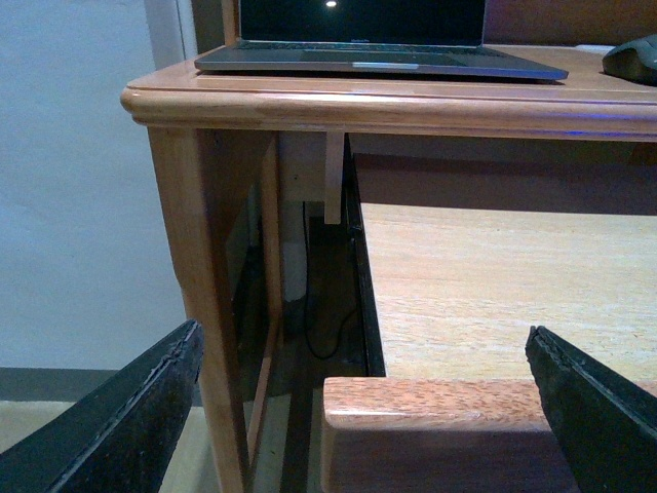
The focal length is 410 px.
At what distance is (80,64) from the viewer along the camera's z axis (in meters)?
0.546

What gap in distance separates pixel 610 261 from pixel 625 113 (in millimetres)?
102

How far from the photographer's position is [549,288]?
0.231 m

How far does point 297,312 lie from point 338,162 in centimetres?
83.7

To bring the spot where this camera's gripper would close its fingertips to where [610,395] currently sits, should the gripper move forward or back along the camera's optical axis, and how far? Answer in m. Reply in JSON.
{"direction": "back", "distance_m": 0.026}

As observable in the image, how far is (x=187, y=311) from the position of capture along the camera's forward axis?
1.279ft

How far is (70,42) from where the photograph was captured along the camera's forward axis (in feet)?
1.748

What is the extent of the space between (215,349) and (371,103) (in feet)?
0.932

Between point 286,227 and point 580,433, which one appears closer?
point 580,433

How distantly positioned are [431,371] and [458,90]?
0.207 m

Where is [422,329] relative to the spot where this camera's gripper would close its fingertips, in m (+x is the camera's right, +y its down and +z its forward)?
(0.037, 0.016, 0.096)

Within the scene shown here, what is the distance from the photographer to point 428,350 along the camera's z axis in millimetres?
185

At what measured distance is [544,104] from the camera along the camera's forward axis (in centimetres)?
27.1

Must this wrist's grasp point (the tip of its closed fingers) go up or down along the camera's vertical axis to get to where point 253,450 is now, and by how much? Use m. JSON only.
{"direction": "down", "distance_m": 0.349}

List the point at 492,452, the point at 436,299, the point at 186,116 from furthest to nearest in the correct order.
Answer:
the point at 186,116, the point at 436,299, the point at 492,452

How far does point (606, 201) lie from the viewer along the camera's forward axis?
331mm

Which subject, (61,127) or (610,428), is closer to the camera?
(610,428)

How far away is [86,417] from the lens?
6.7cm

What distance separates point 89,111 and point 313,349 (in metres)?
0.722

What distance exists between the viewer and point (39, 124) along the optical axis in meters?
0.584

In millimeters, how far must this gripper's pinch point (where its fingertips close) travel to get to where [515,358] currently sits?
114

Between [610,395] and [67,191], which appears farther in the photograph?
[67,191]

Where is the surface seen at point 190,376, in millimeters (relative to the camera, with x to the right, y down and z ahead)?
(-31, 28, 93)

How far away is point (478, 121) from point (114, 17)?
50.0 centimetres

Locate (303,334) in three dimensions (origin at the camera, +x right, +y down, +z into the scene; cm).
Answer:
(-6.7, 22.3, 111.8)

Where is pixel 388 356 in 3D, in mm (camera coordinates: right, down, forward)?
(27, 46, 180)

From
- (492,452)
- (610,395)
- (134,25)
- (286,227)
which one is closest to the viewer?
(610,395)
